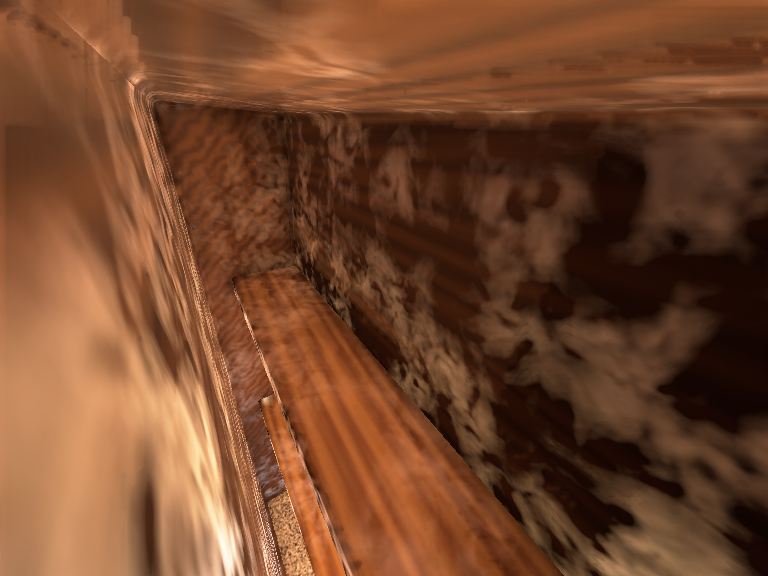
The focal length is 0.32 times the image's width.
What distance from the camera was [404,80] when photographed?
0.10 meters

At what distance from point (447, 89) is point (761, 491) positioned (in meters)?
0.21

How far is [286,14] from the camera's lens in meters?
0.05

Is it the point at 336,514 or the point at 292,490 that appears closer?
the point at 336,514

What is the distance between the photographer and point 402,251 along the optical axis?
0.910 ft

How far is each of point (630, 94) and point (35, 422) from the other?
138 millimetres

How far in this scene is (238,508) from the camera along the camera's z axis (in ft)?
0.40

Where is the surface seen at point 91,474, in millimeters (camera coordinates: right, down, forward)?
(-24, 15, 22)

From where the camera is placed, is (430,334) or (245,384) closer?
(430,334)

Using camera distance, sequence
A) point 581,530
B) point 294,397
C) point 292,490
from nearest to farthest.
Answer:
1. point 581,530
2. point 294,397
3. point 292,490

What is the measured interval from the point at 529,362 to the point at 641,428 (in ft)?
0.20

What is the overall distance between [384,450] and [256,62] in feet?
0.99

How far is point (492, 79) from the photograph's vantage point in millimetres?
82

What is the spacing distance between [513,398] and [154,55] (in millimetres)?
262

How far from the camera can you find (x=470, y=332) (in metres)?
0.23

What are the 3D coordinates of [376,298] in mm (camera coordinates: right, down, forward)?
(-9, 13, 343)

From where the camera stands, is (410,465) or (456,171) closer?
(456,171)

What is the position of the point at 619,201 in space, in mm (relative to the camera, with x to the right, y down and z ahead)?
(112, -41, 130)

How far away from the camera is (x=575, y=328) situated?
0.518ft

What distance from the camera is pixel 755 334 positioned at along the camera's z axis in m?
0.10

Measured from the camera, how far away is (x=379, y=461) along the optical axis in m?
0.26

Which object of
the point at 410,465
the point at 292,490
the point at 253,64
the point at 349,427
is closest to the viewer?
the point at 253,64

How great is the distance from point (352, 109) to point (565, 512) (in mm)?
353
